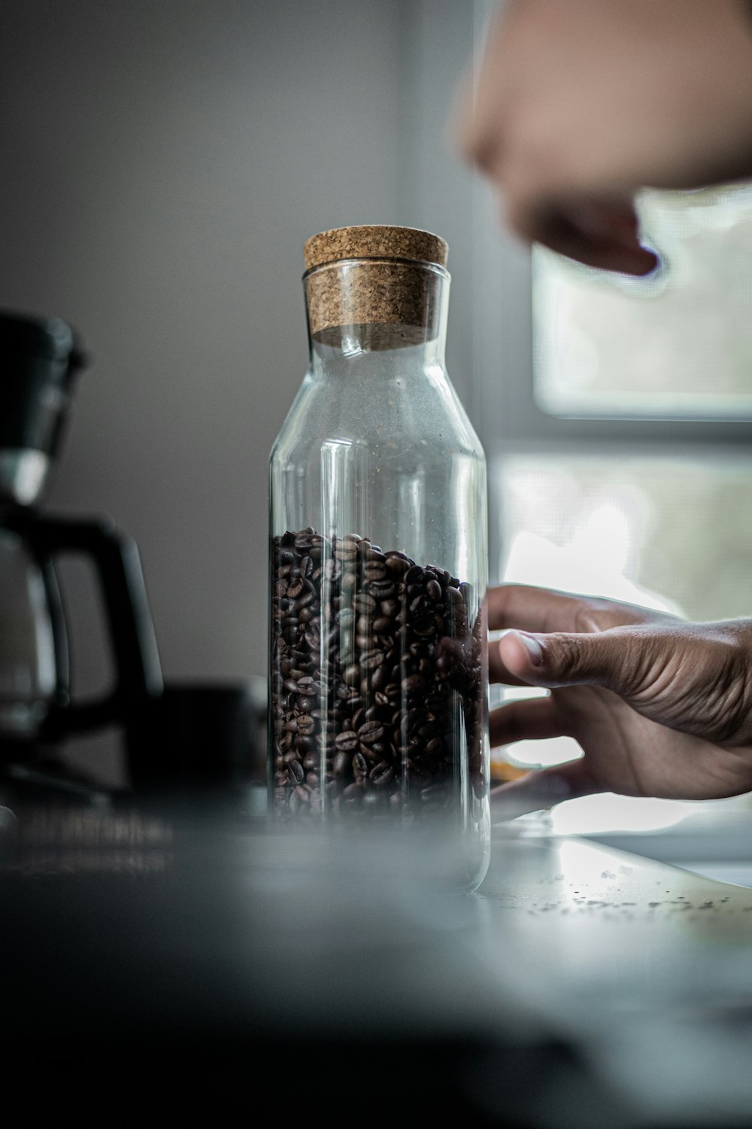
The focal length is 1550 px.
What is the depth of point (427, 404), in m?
0.689
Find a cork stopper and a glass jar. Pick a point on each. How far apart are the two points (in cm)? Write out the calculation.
Cork stopper: pixel (374, 286), depth ~ 66.8 cm
Glass jar: pixel (377, 557), depth ~ 65.5 cm
Gap across the image ~ 11.7 cm
Depth gap = 66.8 - 65.5 = 1.3 cm
Straight-line distance = sqrt(gap across the image**2 + depth gap**2) = sqrt(11.7**2 + 1.3**2) = 11.8 cm
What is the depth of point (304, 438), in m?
0.685
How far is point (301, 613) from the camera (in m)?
0.662
